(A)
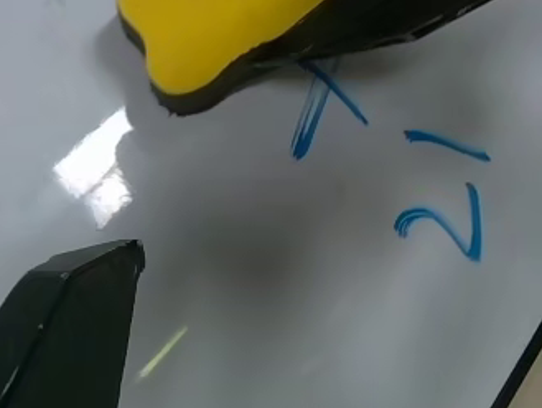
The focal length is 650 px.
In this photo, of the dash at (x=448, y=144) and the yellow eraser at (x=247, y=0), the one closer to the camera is the yellow eraser.
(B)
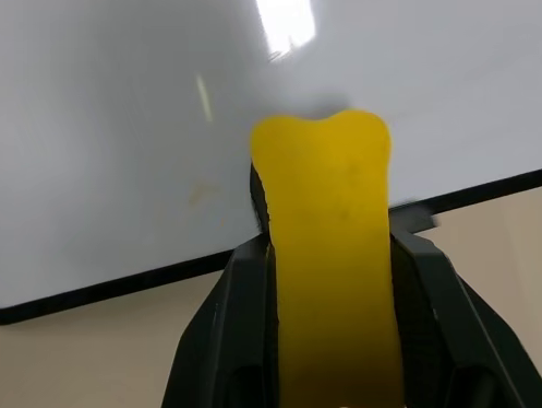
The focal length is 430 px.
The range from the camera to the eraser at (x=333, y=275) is 3in.
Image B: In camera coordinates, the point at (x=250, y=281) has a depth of 3in.
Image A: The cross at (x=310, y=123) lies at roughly 7in from the camera.
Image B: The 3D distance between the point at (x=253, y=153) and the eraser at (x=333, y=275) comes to 1in.
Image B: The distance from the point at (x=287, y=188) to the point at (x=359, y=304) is 1in.
